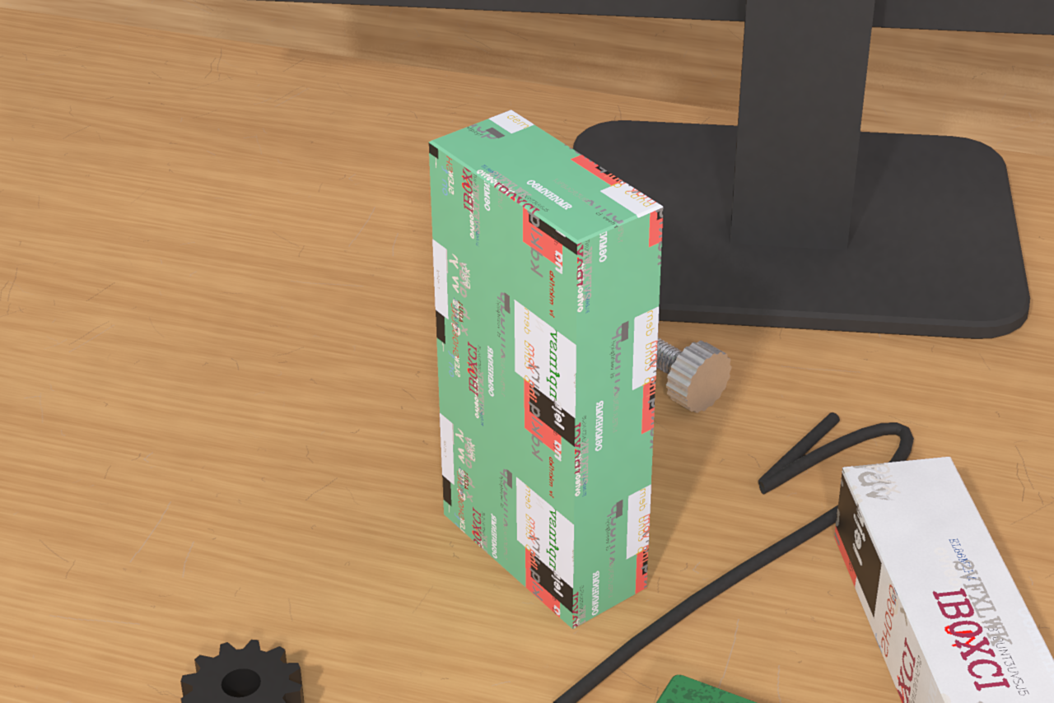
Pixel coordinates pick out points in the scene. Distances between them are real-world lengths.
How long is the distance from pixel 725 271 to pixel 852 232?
0.235 ft

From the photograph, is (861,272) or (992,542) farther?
(861,272)

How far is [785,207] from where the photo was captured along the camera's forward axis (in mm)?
897

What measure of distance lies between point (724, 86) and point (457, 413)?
0.526m

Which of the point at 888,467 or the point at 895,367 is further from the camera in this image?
the point at 895,367

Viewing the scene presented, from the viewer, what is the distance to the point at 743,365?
851mm

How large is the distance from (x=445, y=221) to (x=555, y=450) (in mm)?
90

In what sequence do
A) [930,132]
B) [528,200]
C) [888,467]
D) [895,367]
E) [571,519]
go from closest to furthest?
[528,200]
[571,519]
[888,467]
[895,367]
[930,132]

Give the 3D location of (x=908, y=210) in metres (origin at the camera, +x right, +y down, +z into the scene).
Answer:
(0.186, -0.069, 0.935)

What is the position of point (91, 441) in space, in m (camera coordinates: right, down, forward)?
(-0.184, 0.038, 0.810)

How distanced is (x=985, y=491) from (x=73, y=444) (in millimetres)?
379

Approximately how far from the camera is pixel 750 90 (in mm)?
862

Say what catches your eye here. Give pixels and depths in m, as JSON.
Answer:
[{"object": "monitor", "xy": [799, 176], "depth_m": 0.886}]

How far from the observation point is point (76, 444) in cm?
80.8

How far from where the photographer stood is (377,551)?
75.4 centimetres

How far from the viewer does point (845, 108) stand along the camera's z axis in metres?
0.862

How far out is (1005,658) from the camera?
0.653m

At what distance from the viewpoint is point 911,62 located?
1148 mm
